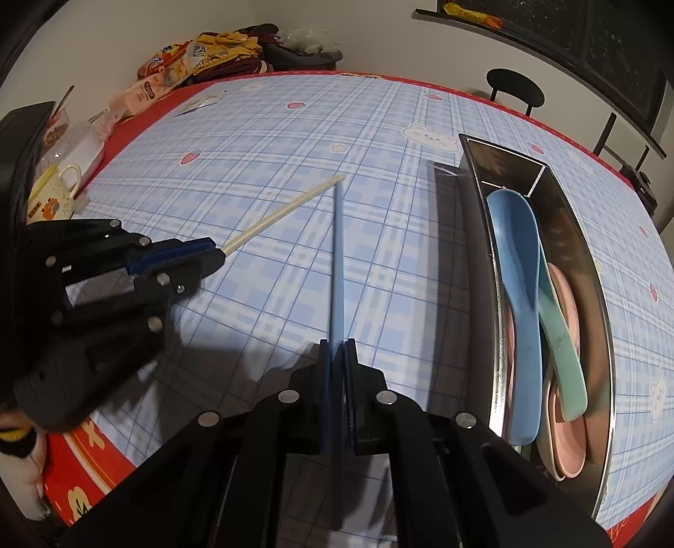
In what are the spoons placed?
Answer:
The spoons are placed in a long metal container.
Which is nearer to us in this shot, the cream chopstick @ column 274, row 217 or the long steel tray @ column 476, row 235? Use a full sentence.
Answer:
Looking at the cream chopstick @ column 274, row 217 and the long steel tray @ column 476, row 235, the camera sits closer to the long steel tray.
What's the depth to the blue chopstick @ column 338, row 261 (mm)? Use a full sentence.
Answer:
The estimated depth of the blue chopstick @ column 338, row 261 from the camera is 158 millimetres.
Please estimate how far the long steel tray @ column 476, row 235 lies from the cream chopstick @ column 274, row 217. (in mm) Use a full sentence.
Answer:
A straight line from the long steel tray @ column 476, row 235 to the cream chopstick @ column 274, row 217 would be 138 millimetres long.
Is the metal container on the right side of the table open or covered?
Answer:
The metal container is open at the top.
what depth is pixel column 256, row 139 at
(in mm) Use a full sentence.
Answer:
The distance between the lens and pixel column 256, row 139 is 249 millimetres.
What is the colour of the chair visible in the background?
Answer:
The chair in the background is black.
